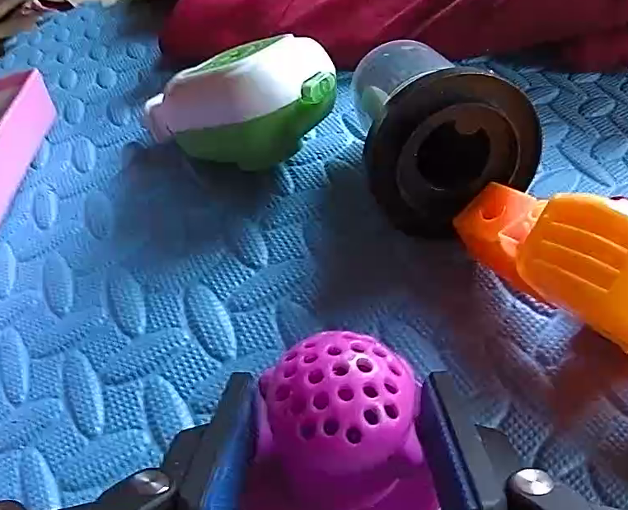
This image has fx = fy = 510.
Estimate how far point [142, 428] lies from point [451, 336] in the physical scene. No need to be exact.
I get 9 cm.

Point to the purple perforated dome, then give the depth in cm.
[339, 418], 10 cm

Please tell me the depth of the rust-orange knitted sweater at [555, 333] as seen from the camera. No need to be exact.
This photo doesn't show any rust-orange knitted sweater.

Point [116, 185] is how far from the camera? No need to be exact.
Maybe 20 cm.

